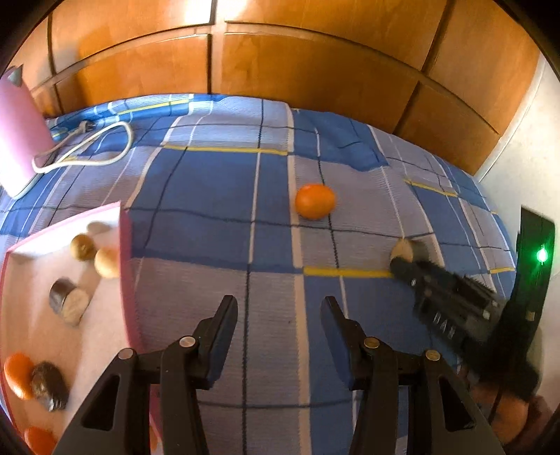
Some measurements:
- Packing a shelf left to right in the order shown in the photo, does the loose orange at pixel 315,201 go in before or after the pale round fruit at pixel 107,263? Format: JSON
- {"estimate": "after"}
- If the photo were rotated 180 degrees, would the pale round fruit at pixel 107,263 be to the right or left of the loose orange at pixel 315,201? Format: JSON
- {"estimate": "right"}
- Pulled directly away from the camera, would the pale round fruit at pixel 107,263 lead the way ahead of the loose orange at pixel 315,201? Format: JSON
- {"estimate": "no"}
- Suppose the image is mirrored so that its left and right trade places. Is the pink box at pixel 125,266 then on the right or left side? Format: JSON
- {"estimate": "right"}
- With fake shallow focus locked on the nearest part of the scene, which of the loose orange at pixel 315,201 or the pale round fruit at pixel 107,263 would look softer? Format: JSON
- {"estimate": "the loose orange"}
